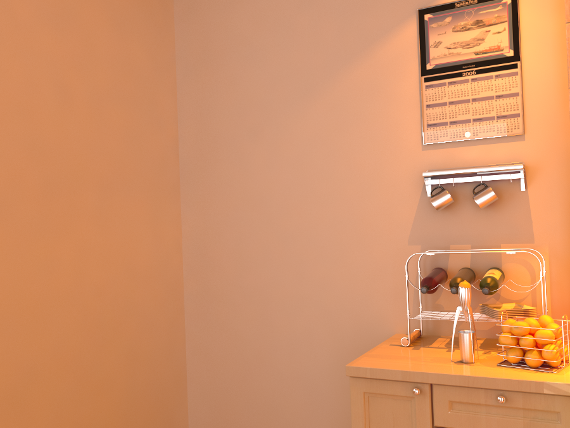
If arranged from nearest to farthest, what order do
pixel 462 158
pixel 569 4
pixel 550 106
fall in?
pixel 569 4, pixel 550 106, pixel 462 158

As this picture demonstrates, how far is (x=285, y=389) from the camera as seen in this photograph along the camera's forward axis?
110 inches

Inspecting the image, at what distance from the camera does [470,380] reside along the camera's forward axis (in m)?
1.79

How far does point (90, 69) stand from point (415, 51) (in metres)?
1.47

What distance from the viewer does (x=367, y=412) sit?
1977mm

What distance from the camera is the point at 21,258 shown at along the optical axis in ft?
7.32

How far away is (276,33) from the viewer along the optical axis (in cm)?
284

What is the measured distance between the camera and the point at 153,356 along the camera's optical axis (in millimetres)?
2862

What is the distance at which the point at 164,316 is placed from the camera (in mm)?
2950

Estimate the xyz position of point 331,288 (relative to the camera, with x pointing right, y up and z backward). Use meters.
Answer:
(0.22, -0.36, -2.69)

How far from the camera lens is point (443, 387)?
6.06 feet

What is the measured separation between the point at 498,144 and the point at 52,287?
1951 mm

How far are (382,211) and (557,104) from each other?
0.84 metres

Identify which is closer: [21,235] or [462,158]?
[21,235]

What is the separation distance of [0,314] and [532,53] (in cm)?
233

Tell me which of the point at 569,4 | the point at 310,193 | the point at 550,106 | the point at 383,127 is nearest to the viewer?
the point at 569,4

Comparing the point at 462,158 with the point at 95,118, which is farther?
the point at 95,118

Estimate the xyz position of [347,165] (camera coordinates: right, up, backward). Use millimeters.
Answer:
(295, 228, -2654)

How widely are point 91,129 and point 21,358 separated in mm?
1026

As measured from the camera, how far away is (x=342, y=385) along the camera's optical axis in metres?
2.66

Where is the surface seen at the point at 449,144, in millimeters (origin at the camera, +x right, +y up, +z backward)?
(716, 303, -2432)

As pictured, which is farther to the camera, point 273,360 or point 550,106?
point 273,360

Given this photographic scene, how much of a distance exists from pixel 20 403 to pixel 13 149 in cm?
98
